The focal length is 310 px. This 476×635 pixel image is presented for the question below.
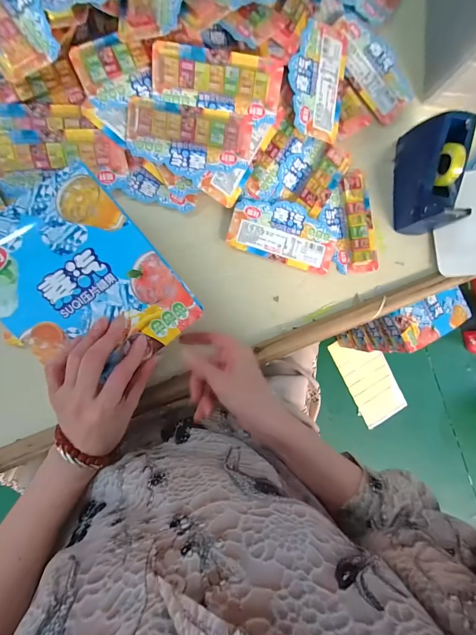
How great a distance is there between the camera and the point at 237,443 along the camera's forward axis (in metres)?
0.325

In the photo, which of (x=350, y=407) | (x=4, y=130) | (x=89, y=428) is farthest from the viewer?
(x=350, y=407)

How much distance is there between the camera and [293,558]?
0.592 ft

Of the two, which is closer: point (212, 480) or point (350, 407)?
point (212, 480)

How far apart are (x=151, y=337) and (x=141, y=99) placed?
0.914 feet

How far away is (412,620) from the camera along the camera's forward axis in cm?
15.1

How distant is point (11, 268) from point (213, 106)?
0.936 feet

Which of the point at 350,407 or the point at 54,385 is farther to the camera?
the point at 350,407

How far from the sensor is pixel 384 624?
150 mm

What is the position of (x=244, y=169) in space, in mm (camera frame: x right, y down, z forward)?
(8, -186, 393)

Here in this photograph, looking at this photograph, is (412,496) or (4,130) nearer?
(412,496)

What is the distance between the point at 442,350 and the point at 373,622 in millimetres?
1233

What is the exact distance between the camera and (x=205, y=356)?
34.7 centimetres

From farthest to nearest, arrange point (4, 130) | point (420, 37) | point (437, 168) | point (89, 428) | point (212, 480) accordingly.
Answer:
point (420, 37) > point (437, 168) > point (4, 130) > point (89, 428) > point (212, 480)

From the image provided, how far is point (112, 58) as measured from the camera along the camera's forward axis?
343mm

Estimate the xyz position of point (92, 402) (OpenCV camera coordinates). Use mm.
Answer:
(-129, 76, 276)

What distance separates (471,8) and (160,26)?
36.7 cm

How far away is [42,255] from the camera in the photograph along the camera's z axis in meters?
0.296

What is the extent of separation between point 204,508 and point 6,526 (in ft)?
0.698

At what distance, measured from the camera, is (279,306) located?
17.12 inches

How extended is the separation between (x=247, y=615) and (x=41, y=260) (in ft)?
1.019

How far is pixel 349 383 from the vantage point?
110.2cm

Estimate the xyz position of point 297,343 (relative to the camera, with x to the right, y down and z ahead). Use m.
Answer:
(0.081, 0.036, 0.428)
